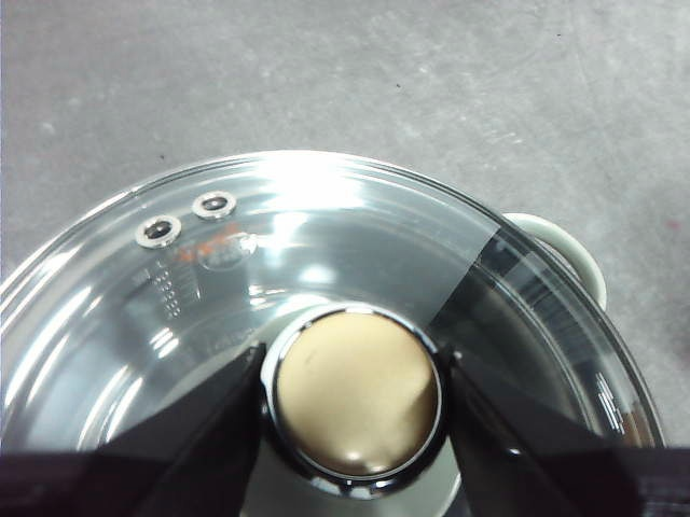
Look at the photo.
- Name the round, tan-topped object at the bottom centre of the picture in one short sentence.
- It looks like a lid's knob.
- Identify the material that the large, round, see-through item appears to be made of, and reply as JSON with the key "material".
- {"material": "glass"}
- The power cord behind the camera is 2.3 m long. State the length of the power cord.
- 2.3 m
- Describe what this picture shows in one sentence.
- A dark gripper is at the tan-topped knob of a clear glass lid, with a grey surface behind it.
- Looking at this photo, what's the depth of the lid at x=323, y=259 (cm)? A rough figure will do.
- 21 centimetres
